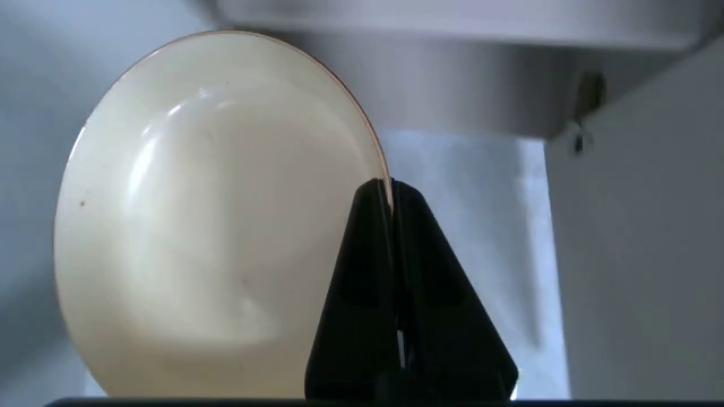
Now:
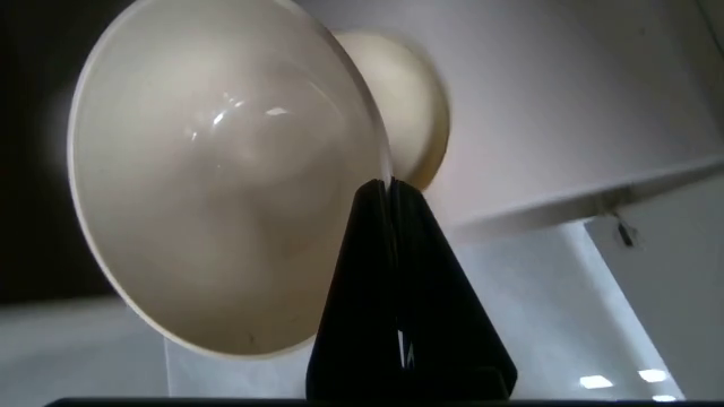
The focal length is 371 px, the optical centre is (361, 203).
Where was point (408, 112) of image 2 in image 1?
out of view
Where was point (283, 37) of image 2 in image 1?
out of view
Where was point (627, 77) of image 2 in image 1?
out of view
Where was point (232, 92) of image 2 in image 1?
out of view
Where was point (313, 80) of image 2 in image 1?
out of view
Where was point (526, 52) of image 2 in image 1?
out of view
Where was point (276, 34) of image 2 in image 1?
out of view
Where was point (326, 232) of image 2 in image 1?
out of view
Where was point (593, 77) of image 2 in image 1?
out of view
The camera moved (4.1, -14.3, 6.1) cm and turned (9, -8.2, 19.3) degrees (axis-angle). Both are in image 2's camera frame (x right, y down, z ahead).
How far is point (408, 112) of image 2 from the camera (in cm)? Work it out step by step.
In image 1: out of view, so can't triangulate
Depth ≈ 24.6 cm
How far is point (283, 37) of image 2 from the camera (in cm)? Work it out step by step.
In image 1: out of view, so can't triangulate
Depth ≈ 15.5 cm
